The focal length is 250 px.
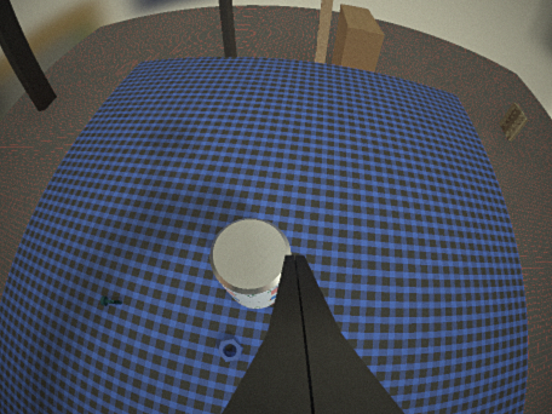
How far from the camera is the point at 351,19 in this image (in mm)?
1437

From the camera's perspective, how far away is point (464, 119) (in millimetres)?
510

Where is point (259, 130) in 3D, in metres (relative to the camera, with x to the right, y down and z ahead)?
(-0.030, -0.142, 0.452)

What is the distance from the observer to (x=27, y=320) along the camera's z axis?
25.0 cm

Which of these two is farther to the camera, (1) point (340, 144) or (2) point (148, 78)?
(2) point (148, 78)

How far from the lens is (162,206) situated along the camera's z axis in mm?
368

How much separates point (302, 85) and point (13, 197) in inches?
99.76

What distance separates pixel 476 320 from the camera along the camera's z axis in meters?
0.28

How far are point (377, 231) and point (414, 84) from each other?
1.624ft

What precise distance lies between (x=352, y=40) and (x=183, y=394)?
1.92 meters

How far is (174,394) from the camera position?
0.773 feet

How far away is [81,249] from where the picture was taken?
32.4 centimetres

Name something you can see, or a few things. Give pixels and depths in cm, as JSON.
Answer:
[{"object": "bolt", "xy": [109, 302], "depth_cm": 28.0}, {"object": "nut", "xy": [223, 350], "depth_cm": 26.1}, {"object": "can", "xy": [249, 260], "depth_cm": 21.7}]

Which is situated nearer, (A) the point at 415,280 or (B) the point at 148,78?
(A) the point at 415,280

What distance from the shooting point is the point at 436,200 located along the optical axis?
38.1 centimetres

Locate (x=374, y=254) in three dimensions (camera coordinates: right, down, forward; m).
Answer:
(0.139, 0.068, 0.334)

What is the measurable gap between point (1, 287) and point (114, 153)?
1.92 meters

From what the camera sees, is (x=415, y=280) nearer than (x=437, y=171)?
Yes
